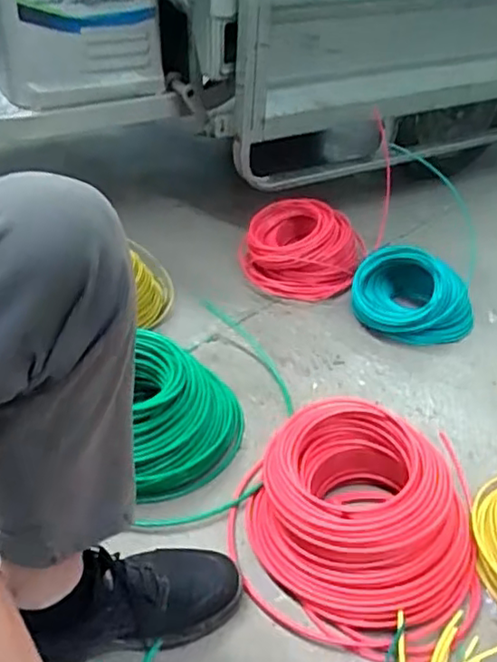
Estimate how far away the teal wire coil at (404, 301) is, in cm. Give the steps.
Opposite edges: (350, 299), (470, 300)
Physical span: about 21.6 cm
Apparent span = sqrt((470 - 350)^2 + (300 - 299)^2) = 120 px
Focal length: about 630 px
Distance from the camera = focal length * physical span / apparent span = 630 * 21.6 / 120 = 113.4 cm
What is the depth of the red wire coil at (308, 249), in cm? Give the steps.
Opposite edges: (239, 249), (364, 249)
Physical span: about 24.8 cm
Apparent span = 364 - 239 = 125 px
Distance from the camera = focal length * physical span / apparent span = 630 * 24.8 / 125 = 125.0 cm
